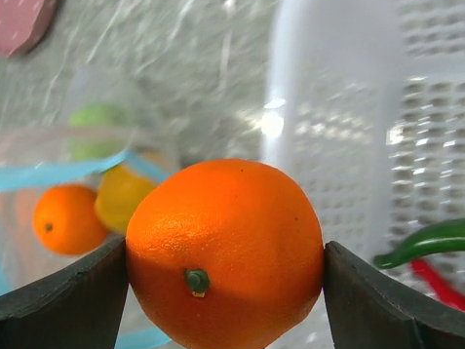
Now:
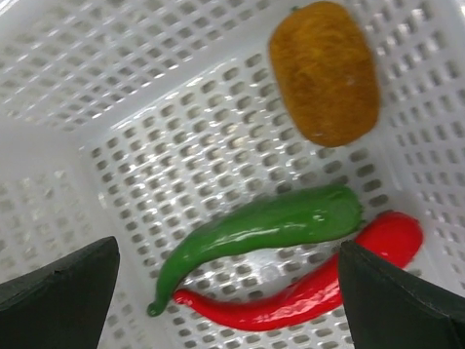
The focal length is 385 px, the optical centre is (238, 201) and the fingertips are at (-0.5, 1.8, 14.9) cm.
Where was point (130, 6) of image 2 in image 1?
out of view
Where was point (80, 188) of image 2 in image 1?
[379, 114]
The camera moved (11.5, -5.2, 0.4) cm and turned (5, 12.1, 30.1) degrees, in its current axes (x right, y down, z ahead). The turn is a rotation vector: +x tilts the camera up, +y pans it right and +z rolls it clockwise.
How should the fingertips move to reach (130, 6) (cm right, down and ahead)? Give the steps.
In image 1: out of view, so can't triangulate
Depth ≈ 17.1 cm
Right of the camera ≈ -4.9 cm
Down from the camera ≈ -8.8 cm
Offset = (right, down, depth) - fingertips = (-4.9, -8.8, 17.1) - (-0.5, 1.8, 14.9) = (-4.4, -10.6, 2.2) cm
Between the fingers? no
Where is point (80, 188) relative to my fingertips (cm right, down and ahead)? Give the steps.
In image 1: (379, 114)
Lens distortion: small
Corrected for the turn = (379, 114) rotated by (-5, -12.1, -30.1) degrees = (244, 115)
Shift in x = 244 - 80 = 164 px
Pixels from centre = 244 - 238 = 6 px
Depth = (focal length * move right - pixels from centre * move ahead) / shift = (385 * 11.5 - 6 * 0.4) / 164 = (4427.5 - 2.4) / 164 = 4425.1 / 164 = 27.0 cm
Right of the camera = (x - centre x) * depth / focal length = (80 - 238) * 27.0 / 385 = -11.1 cm
Down from the camera = (y - centre y) * depth / focal length = (188 - 201) * 27.0 / 385 = -0.9 cm
Offset = (right, down, depth) - fingertips = (-11.1, -0.9, 27.0) - (-0.5, 1.8, 14.9) = (-10.6, -2.7, 12.1) cm
Between the fingers? no
